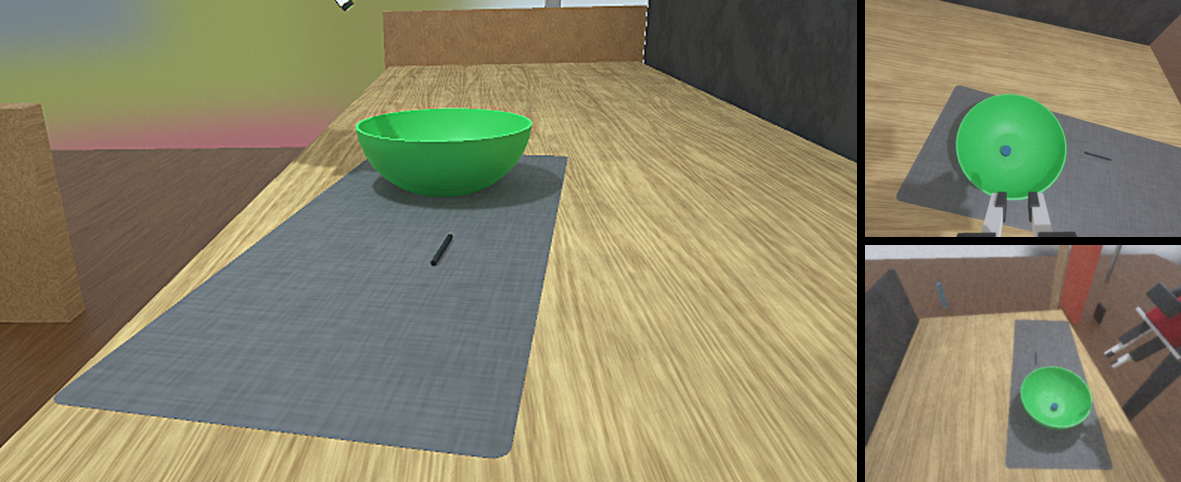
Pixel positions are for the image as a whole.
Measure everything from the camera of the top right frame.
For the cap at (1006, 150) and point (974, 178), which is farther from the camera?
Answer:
the cap at (1006, 150)
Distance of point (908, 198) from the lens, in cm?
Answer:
27.7 centimeters
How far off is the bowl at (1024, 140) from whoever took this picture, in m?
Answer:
0.364 meters
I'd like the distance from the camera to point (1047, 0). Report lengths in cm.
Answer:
55.6 centimeters
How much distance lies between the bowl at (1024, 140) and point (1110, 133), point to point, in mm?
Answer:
233 millimeters
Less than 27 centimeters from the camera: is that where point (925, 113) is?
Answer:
no
